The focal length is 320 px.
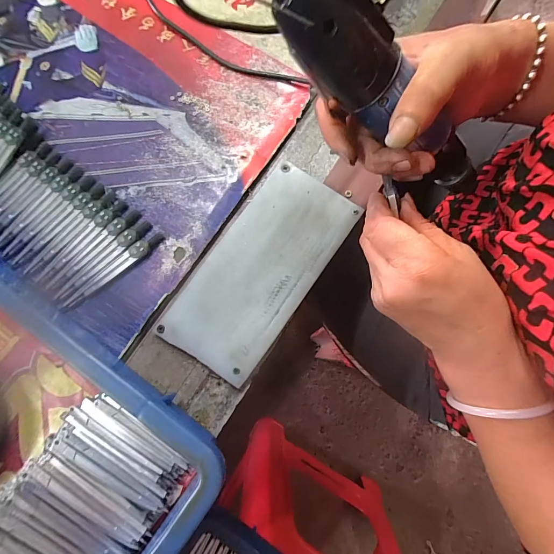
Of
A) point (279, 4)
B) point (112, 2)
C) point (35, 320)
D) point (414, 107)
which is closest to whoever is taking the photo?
point (279, 4)

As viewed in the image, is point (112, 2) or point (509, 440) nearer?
point (509, 440)

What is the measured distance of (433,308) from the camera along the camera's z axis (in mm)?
199

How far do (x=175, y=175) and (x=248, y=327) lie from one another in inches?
6.70

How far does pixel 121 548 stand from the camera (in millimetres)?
229

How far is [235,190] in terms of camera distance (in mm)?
319

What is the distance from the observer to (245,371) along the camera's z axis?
0.918 feet

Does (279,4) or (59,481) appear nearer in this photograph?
(279,4)

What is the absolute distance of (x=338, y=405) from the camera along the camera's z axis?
88.1 cm

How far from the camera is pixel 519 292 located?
0.657ft

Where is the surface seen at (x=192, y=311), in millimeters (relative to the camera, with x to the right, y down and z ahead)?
(-76, 31, 291)

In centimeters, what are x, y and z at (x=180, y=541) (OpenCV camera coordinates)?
(-5.7, 15.8, 19.4)

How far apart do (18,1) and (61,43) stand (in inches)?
3.01

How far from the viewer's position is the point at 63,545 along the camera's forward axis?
0.216 m

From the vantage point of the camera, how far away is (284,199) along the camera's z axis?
309mm

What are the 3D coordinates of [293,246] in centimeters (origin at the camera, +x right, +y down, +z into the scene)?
(1.5, -2.8, 30.1)

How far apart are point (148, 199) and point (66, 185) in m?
0.079

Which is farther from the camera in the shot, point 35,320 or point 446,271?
point 35,320

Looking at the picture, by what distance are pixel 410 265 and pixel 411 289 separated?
0.047ft

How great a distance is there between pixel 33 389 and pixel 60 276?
0.330 feet

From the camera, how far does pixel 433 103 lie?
174 millimetres

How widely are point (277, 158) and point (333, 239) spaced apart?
0.331 ft

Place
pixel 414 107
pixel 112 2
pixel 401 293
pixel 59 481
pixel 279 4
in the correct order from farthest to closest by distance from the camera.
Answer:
pixel 112 2
pixel 59 481
pixel 401 293
pixel 414 107
pixel 279 4
